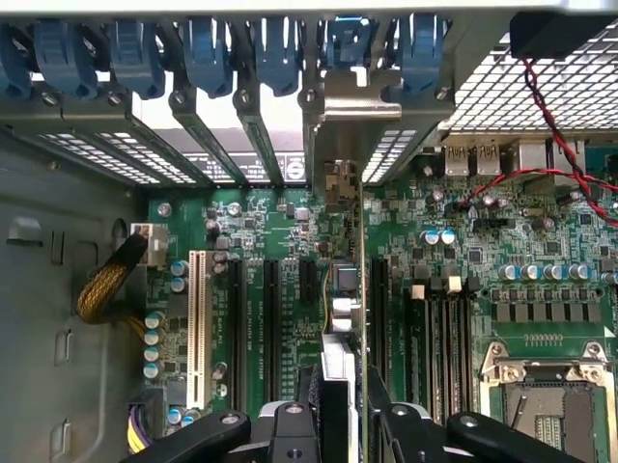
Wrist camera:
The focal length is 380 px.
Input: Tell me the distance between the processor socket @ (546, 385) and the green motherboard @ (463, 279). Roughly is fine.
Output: 74 millimeters
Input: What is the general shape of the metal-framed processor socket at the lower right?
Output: Roughly rectangular
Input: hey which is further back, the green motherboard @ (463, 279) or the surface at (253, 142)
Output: the green motherboard @ (463, 279)
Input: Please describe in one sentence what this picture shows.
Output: The picture shows the inside of an open computer case with a green motherboard, a row of blue latches along the top, and a black gripper reaching in from the bottom edge.
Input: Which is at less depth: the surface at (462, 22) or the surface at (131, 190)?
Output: the surface at (462, 22)
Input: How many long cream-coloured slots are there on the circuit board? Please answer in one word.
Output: One
